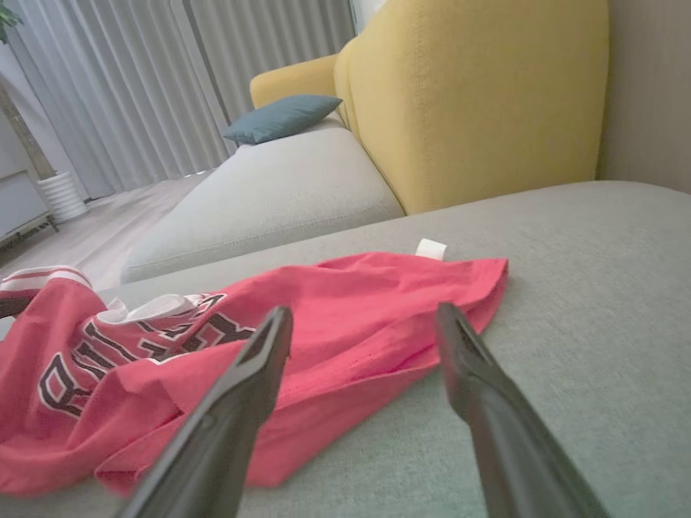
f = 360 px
Query: depth from camera for the teal pillow at [283, 116]
A) 900 millimetres
B) 1681 millimetres
Result: B) 1681 millimetres
Query: What is the distance between the garment at [344, 295] and the point at [643, 127], measured point to point?
A) 1613 millimetres
B) 917 millimetres
C) 2837 millimetres
D) 522 millimetres
Result: D) 522 millimetres
Query: What's the camera depth reading for the yellow armchair at [473, 94]?
A) 512 millimetres
B) 224 millimetres
C) 339 millimetres
Result: A) 512 millimetres
Query: Compute the norm of the vector from the yellow armchair at [473, 94] to the teal pillow at [283, 116].
A) 5680 millimetres
B) 1325 millimetres
C) 2744 millimetres
Result: B) 1325 millimetres
Query: Depth to the point at [410, 454], please.
A) 115 millimetres
B) 172 millimetres
Result: B) 172 millimetres
Query: From the camera's point of view, is the point at [140, 292] or the point at [643, 127] farther away?
A) the point at [643, 127]
B) the point at [140, 292]
Result: A) the point at [643, 127]
Query: Tell me the distance from the viewpoint to the garment at [344, 295].
A) 617 millimetres
B) 294 millimetres
C) 2711 millimetres
D) 1293 millimetres
Result: B) 294 millimetres
Query: Tell me the distance from the camera to the point at [474, 147].
A) 224 millimetres
B) 543 millimetres
C) 349 millimetres
Result: B) 543 millimetres
